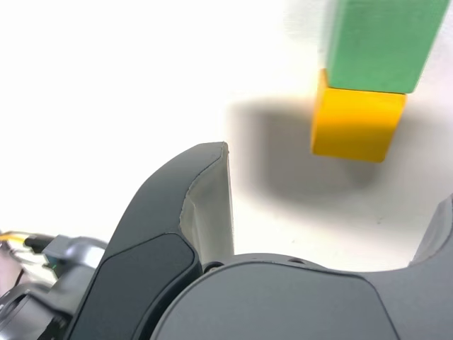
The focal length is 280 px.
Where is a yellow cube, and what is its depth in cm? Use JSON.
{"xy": [356, 126], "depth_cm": 14.5}
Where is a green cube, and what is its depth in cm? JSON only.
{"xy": [386, 45], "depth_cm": 12.2}
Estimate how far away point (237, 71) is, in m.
0.186
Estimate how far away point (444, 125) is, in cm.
17.2
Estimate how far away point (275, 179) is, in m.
0.227
